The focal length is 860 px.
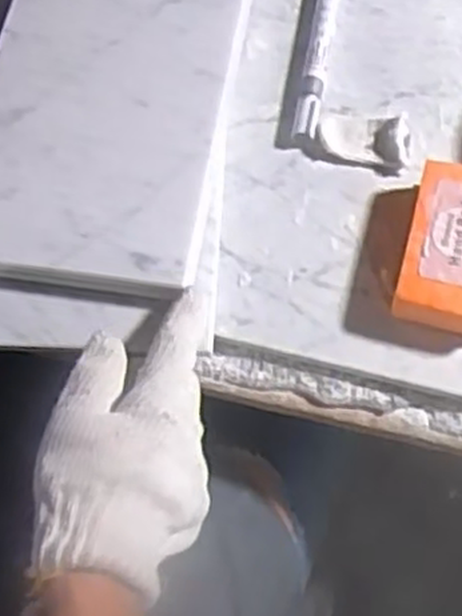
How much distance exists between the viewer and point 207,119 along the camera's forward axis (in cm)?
51.8

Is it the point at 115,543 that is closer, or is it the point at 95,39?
the point at 115,543

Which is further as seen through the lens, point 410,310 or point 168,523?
point 410,310

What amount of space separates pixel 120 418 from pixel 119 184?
0.153m

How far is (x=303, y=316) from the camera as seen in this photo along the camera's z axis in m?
0.500

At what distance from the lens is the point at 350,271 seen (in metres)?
0.508

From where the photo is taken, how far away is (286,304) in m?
0.503

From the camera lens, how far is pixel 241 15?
1.826 ft

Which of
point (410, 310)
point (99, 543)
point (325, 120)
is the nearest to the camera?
point (99, 543)

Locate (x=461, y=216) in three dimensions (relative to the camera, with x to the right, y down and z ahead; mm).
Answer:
(130, -52, 483)

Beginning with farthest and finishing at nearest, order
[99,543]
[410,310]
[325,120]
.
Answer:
[325,120], [410,310], [99,543]

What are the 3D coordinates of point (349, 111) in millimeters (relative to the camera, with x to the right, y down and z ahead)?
(76, -127, 548)

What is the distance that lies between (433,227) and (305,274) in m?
0.079

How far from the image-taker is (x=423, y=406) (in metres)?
0.488

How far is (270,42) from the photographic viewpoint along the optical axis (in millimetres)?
577

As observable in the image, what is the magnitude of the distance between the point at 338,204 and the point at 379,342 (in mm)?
90

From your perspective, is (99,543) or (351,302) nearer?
(99,543)

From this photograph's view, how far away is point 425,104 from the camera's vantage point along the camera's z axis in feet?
1.802

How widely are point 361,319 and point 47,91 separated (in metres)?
0.240

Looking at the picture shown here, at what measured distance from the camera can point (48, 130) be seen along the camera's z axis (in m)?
0.523

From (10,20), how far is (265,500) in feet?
1.148

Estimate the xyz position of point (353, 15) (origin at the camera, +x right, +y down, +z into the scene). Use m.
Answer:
(0.085, -0.203, 0.583)

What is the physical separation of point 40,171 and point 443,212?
0.239m
